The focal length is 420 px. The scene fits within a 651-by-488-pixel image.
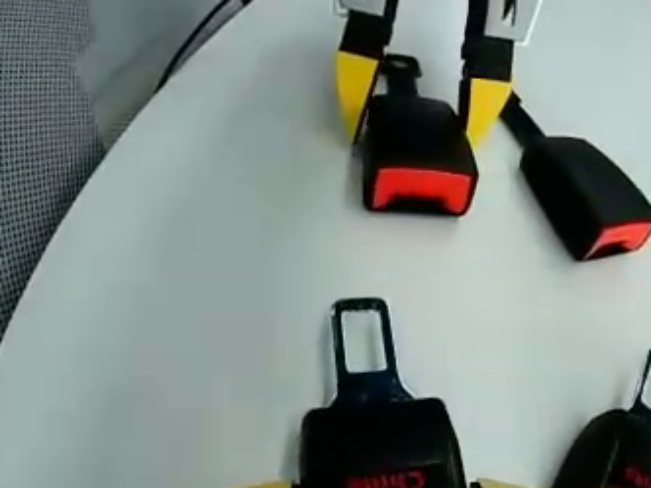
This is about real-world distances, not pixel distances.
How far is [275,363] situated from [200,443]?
0.139ft

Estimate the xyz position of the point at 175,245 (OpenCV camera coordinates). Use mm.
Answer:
(-71, -1, 189)

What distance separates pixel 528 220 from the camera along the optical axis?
202mm

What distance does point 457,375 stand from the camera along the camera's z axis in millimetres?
151

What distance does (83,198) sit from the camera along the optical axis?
211 mm

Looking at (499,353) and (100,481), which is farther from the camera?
(499,353)

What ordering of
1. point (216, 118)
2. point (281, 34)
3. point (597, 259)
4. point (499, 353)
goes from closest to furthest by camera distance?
1. point (499, 353)
2. point (597, 259)
3. point (216, 118)
4. point (281, 34)

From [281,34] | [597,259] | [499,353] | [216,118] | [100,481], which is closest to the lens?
[100,481]

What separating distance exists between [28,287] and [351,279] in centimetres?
16.7

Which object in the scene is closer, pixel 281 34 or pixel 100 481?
pixel 100 481

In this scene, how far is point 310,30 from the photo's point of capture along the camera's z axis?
327 mm

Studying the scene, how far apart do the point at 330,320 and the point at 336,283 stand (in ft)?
0.059

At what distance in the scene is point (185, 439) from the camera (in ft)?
0.444

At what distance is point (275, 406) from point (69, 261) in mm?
131

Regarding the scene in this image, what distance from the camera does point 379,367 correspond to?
15.3cm

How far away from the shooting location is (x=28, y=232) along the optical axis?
0.648 feet

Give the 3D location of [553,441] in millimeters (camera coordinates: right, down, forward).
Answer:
(90, 76, 132)

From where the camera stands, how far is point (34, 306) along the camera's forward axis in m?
0.169

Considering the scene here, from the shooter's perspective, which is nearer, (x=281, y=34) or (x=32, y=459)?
(x=32, y=459)

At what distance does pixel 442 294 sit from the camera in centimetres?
17.3

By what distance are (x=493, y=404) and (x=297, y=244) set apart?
0.109 meters

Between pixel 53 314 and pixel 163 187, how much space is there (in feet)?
0.288

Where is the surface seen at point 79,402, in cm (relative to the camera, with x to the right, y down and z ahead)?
(-10.4, 6.0, 14.2)
